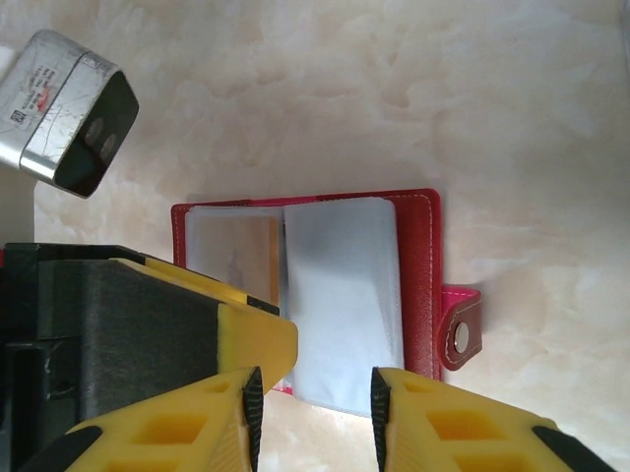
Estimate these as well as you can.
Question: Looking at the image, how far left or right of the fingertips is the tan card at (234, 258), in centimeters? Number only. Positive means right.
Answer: -4.4

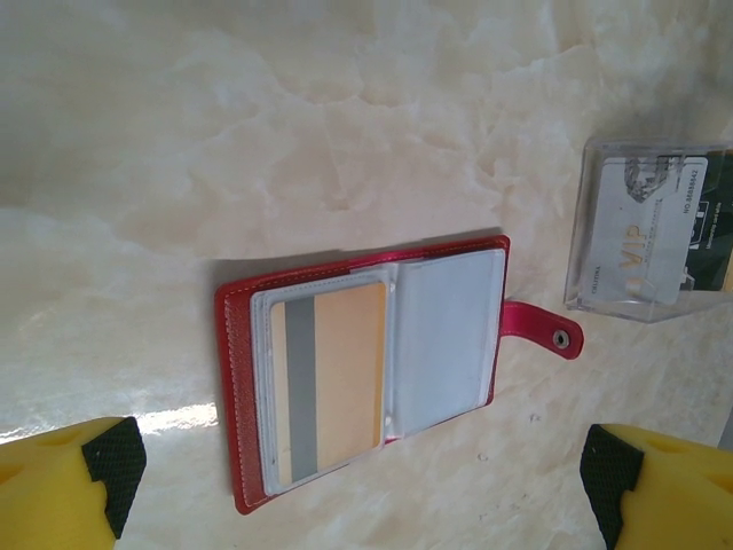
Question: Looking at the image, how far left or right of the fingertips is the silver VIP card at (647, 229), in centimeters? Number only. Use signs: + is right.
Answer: +17.1

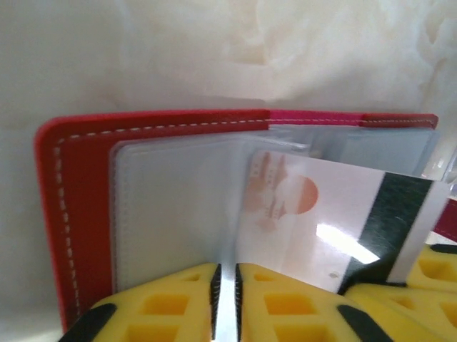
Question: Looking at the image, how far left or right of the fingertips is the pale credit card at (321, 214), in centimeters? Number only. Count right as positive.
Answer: +3.0

